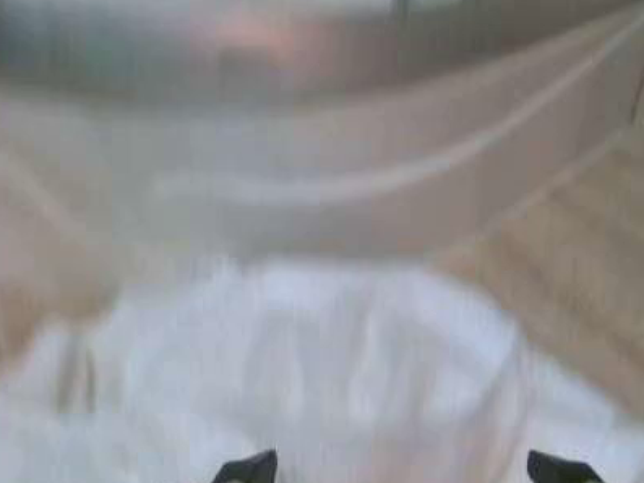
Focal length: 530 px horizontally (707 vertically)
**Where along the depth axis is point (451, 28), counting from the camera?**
20.1 inches.

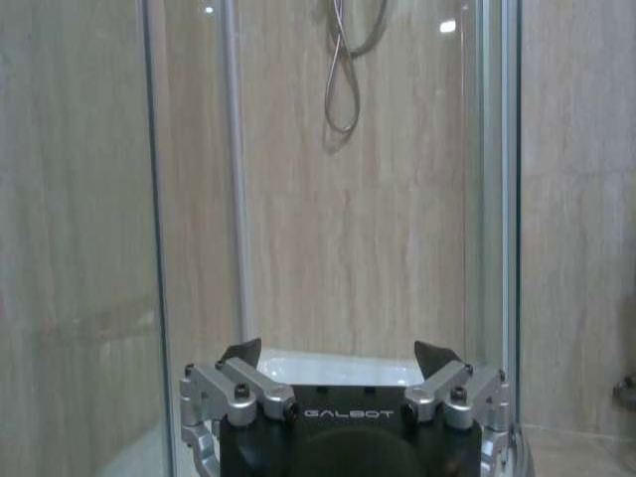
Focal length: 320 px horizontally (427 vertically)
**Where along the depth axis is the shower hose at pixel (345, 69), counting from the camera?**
45.7 inches.

